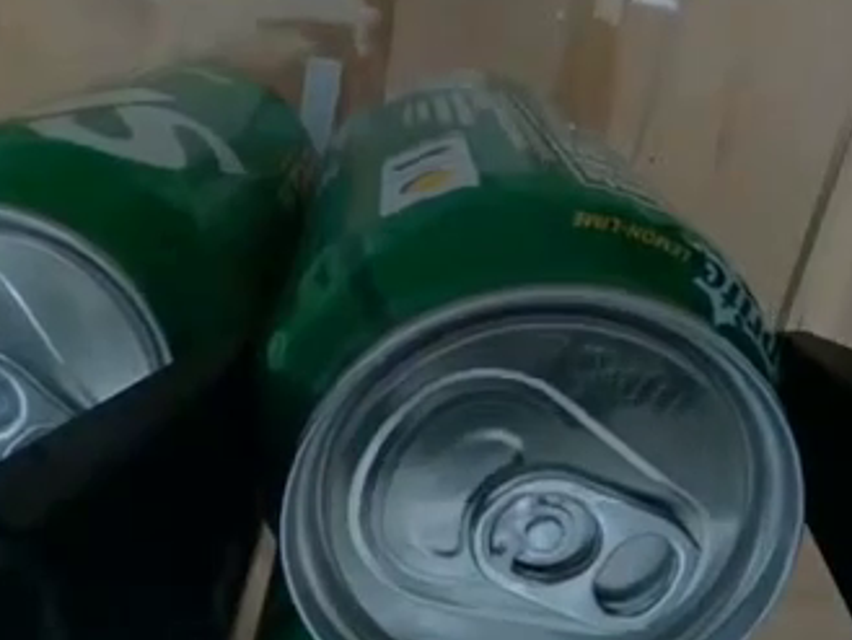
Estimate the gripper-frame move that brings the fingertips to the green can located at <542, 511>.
right by 0.1 inches; down by 0.0 inches; back by 1.0 inches
